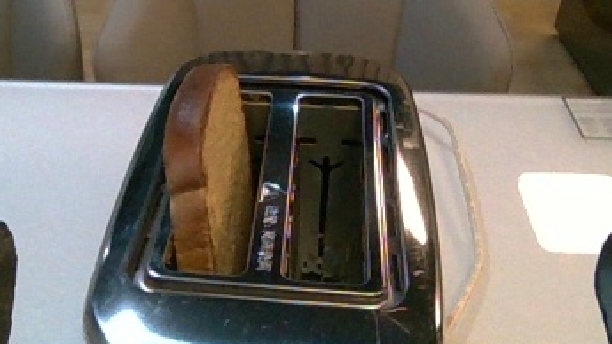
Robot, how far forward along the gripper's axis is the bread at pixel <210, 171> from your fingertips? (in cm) 19.0 cm.
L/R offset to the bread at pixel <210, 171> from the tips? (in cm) 2.6 cm left.
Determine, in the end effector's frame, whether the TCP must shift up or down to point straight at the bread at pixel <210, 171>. Down.
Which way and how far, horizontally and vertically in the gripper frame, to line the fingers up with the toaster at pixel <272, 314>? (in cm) 0.2 cm right and 15.1 cm down.
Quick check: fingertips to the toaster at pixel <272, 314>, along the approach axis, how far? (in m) 0.126 m.
